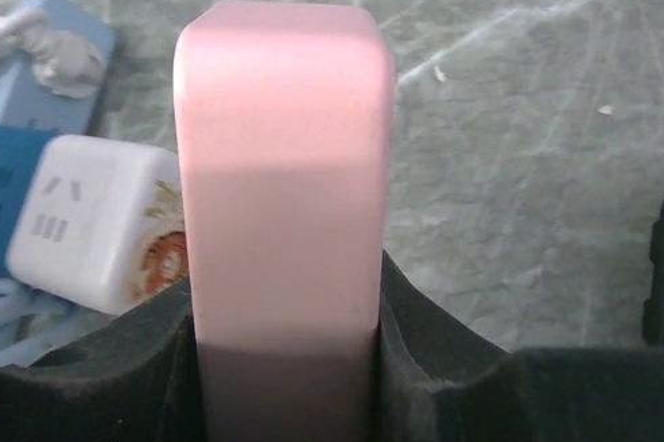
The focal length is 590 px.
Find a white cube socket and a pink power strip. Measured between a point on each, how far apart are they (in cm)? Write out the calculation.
White cube socket: pixel (97, 249), depth ≈ 18.8 cm
Pink power strip: pixel (283, 65), depth ≈ 7.1 cm
Gap in the image plane ≈ 7.7 cm
Depth gap = 18.8 − 7.1 = 11.7 cm
Total distance = √(gap in the image plane² + depth gap²) = √(7.7² + 11.7²) = 14.0 cm
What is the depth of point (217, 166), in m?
0.08
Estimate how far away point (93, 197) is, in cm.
19.6
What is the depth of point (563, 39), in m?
0.28
